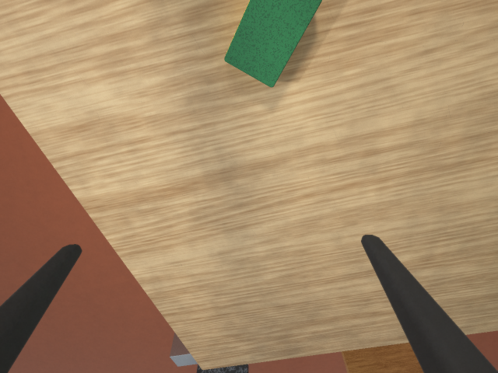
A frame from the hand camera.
(1) Which direction and how far sideways to align the fingertips with point <326, 29>?
Solution: 4.1 inches to the right
(2) Please estimate the fingertips' distance from the sponge.
Solution: 10.1 inches
(3) Should the end effector go left or right so it's aligned with point <260, 50>?
Solution: right
(4) How close are the fingertips to point <224, 131>, distance-wise?
Solution: 11.6 inches
